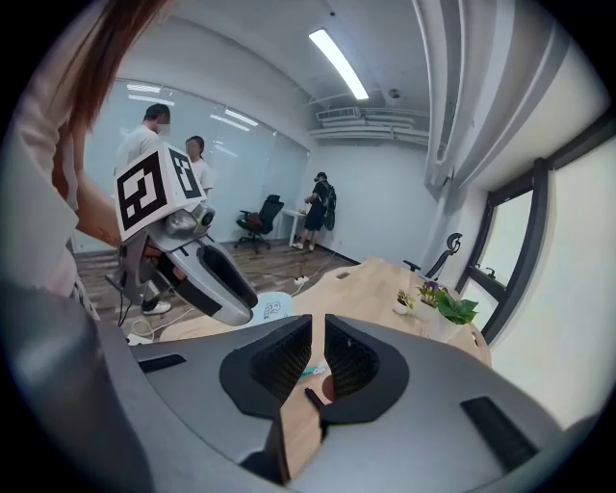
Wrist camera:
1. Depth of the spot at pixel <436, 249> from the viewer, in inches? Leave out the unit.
73.2
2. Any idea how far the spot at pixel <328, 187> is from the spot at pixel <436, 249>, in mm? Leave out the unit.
2390
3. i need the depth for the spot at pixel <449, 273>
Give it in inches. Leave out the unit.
50.4
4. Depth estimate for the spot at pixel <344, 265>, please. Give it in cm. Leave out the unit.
300.1
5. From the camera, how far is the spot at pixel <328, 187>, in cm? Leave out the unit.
306.3
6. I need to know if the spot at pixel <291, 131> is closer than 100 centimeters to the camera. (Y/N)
N
